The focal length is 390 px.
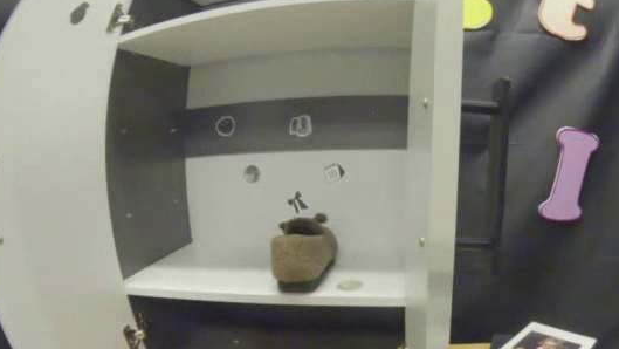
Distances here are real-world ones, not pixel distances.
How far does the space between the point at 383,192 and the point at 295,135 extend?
0.746 feet

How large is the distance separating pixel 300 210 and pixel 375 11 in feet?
1.525

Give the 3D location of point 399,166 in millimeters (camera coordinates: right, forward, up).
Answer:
(177, 733, 18)

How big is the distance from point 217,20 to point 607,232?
43.88 inches

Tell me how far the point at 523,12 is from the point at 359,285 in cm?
97.8

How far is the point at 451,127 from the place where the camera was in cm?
19.2

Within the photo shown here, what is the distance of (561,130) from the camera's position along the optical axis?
0.856 m

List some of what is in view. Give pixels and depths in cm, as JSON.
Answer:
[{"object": "cabinet", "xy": [270, 60], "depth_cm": 78.9}]

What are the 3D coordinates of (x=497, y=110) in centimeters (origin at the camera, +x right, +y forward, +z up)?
(11.6, 21.8, 5.2)

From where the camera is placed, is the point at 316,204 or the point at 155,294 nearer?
the point at 155,294

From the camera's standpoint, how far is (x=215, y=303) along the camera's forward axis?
81.3 cm

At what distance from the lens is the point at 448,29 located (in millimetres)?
189

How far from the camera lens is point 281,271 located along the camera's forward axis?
19.48 inches

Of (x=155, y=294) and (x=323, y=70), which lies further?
(x=323, y=70)

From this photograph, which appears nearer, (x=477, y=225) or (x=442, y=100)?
(x=442, y=100)

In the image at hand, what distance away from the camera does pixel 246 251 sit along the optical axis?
0.744 m

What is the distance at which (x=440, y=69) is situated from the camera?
0.191 m

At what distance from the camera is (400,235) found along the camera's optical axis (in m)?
0.738
